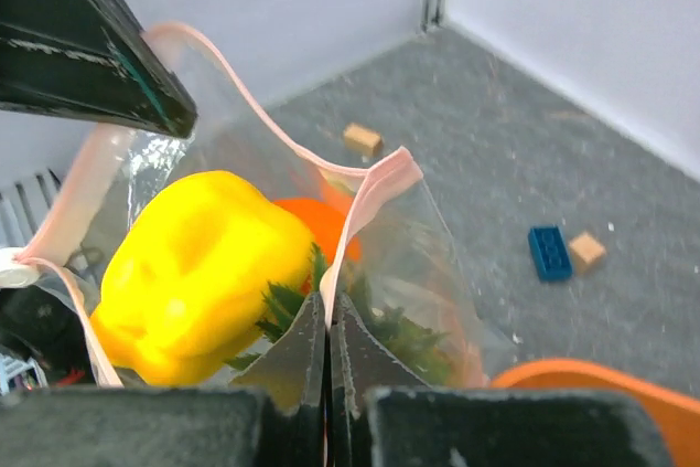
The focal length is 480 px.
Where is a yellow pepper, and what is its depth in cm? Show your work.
Position in the image: (214, 243)
Opposite edges: (135, 370), (260, 194)
Span in the image = sqrt((260 - 135)^2 + (370 - 194)^2) = 216 px
Actual span ≈ 7.7 cm
Distance from the camera = focal length * actual span / span in the image = 480 * 7.7 / 216 = 17.1 cm
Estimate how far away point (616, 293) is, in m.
0.527
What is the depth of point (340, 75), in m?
0.785
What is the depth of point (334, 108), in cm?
73.7
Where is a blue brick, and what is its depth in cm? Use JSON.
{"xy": [545, 237], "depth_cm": 55.1}
